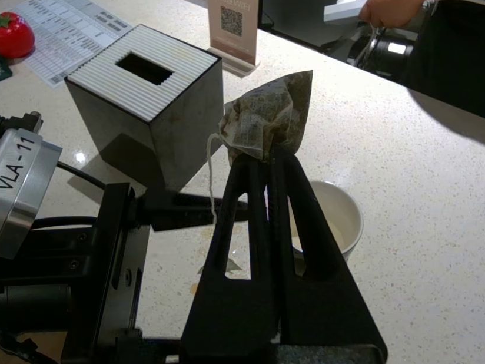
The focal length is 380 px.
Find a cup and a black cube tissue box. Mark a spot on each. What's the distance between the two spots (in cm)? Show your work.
Cup: at (341, 208), depth: about 40.7 cm
Black cube tissue box: at (145, 88), depth: about 42.1 cm
Offset across the image: about 25.3 cm
Depth offset = 42.1 - 40.7 = 1.4 cm
Straight-line distance = sqrt(offset across the image^2 + depth offset^2) = sqrt(25.3^2 + 1.4^2) = 25.3 cm
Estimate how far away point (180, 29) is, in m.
0.752
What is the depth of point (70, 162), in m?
0.559
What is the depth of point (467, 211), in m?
0.487
